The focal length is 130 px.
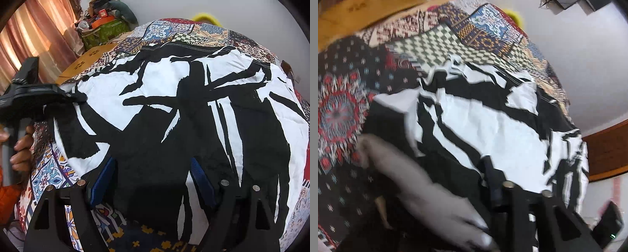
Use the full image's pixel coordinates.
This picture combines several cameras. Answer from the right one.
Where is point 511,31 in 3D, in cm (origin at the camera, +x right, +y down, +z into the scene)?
(15.9, -38.1, 40.5)

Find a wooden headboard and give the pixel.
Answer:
[351, 10]

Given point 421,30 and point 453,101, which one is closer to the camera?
point 453,101

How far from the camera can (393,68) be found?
0.135 m

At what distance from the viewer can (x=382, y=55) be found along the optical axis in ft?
0.415

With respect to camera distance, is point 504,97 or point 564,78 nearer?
point 504,97

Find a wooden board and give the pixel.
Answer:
(611, 147)

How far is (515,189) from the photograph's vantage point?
7.1cm

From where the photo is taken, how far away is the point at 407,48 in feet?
0.570

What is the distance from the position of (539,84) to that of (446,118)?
0.320m

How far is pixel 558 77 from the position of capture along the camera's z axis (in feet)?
4.018

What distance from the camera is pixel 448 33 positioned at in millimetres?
266

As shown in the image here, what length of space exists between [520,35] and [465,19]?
281mm

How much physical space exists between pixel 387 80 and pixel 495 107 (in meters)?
0.139

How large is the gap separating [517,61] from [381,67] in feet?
1.215

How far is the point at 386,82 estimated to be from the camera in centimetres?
12.5

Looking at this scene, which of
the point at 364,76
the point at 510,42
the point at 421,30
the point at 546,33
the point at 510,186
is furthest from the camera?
the point at 546,33

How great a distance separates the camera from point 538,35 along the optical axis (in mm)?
941

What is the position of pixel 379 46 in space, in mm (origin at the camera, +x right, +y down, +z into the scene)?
(-137, -119, 128)

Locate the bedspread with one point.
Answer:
(336, 109)
